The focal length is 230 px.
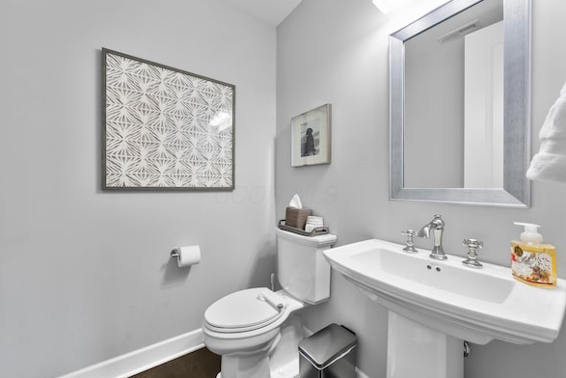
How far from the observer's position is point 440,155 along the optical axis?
0.99 meters

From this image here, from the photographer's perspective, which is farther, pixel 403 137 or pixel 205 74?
pixel 205 74

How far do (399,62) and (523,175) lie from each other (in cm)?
69

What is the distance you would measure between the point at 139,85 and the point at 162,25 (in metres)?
0.44

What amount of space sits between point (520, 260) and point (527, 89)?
0.54m

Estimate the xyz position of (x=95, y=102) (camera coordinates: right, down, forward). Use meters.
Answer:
(-1.04, -0.48, 1.25)

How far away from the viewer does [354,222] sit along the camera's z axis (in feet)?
4.28

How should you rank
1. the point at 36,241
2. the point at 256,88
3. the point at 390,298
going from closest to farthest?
the point at 390,298 → the point at 36,241 → the point at 256,88

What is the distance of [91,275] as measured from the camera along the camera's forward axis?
4.05 ft

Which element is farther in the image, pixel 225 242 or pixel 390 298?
pixel 225 242

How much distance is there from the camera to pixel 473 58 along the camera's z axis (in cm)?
91

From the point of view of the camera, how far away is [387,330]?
1115 millimetres

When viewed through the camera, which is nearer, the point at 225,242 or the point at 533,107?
the point at 533,107

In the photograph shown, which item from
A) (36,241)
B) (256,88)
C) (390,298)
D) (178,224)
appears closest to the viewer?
(390,298)

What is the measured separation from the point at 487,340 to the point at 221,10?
2221 millimetres

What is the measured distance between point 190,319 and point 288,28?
228cm

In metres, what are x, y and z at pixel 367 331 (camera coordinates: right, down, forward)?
(0.44, 0.74, 1.20)

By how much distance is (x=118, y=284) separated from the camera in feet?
4.30

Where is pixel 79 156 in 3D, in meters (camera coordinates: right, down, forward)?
(-1.10, -0.17, 1.21)

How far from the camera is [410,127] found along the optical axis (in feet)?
3.57

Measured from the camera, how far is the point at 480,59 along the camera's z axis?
892mm

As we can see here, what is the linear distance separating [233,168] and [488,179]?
142 cm

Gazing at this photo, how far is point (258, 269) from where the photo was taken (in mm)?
1873
